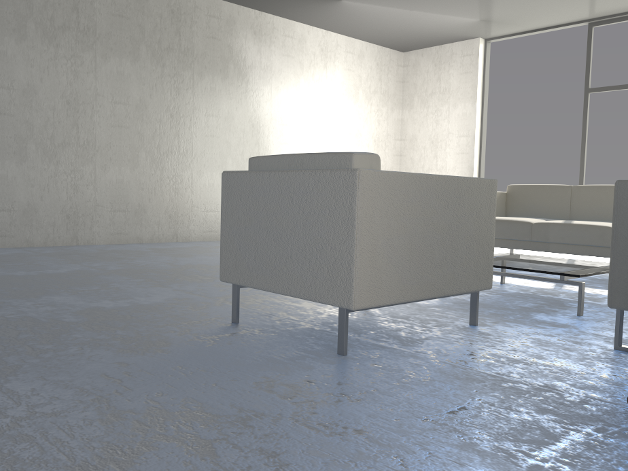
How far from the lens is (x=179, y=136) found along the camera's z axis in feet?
19.8

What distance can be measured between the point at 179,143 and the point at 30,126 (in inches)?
55.1

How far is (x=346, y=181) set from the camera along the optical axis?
1866 millimetres

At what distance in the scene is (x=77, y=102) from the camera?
534 centimetres

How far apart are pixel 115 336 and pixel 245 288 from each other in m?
1.19

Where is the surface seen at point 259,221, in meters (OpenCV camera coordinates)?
(-0.20, -0.05, 2.20)

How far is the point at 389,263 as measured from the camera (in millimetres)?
1953

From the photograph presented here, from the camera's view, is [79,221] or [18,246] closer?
[18,246]

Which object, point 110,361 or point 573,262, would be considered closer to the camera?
point 110,361

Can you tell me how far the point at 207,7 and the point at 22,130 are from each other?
7.43 ft

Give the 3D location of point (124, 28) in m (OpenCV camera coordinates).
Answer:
(-1.75, -1.91, 5.58)

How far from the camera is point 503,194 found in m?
5.17

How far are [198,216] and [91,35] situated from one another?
1960 mm

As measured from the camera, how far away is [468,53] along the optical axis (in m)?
7.49

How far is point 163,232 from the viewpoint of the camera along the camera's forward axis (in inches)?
236

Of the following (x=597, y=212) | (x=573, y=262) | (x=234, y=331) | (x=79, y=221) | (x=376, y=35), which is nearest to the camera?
(x=234, y=331)

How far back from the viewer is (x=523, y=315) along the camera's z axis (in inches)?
106

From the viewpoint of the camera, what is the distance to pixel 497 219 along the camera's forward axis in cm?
460

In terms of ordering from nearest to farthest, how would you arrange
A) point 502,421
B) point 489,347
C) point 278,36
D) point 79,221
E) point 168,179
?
point 502,421 < point 489,347 < point 79,221 < point 168,179 < point 278,36

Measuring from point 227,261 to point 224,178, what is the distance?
0.32 m

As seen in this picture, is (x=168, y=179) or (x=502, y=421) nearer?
(x=502, y=421)

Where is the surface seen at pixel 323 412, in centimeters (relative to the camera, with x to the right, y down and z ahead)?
(2, 42, 142)

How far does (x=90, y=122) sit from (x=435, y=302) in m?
3.82
